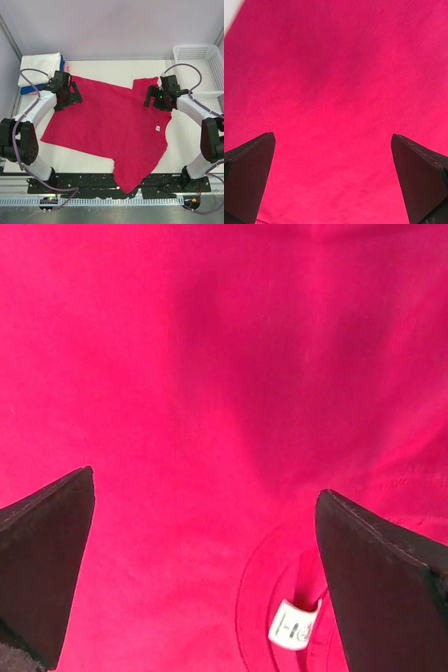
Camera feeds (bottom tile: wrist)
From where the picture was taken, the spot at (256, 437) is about 20.2 centimeters away.
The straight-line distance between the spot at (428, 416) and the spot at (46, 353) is 19.4 centimeters.
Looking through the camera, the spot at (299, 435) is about 19.6 centimeters away.
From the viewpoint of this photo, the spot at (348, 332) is 17.5 centimeters away.
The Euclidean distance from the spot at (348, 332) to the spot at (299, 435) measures 5.1 centimeters.
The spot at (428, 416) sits 17.5 centimeters from the camera.
